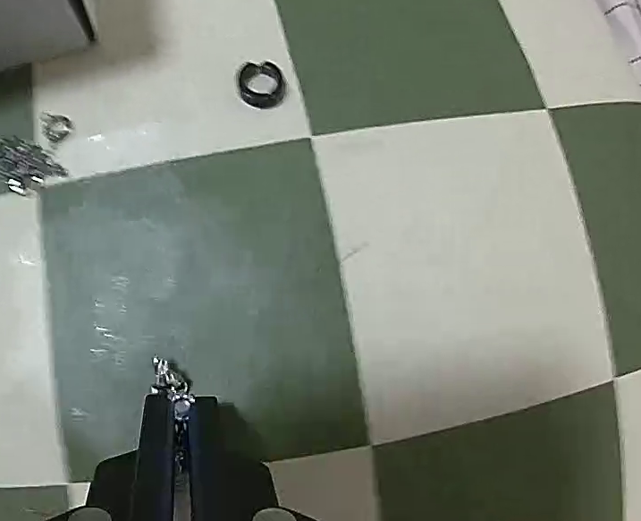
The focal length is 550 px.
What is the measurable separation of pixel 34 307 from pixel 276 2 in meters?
0.113

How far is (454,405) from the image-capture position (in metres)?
0.135

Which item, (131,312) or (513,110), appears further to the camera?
(513,110)

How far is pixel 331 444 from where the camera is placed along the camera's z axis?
0.425 ft

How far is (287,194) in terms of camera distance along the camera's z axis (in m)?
0.142

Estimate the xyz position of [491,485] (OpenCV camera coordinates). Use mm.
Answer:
(47, 57, 132)

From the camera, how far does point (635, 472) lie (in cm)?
13.7

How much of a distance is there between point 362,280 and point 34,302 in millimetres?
85

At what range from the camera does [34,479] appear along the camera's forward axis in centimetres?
11.8

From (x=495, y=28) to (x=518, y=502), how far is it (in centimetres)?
13.8

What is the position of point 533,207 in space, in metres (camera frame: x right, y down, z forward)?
(0.061, -0.015, 0.149)

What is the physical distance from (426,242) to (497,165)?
3.3 cm

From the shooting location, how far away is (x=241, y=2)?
154 mm

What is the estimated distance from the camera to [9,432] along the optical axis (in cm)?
12.0

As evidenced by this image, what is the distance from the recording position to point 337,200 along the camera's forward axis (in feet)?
0.468
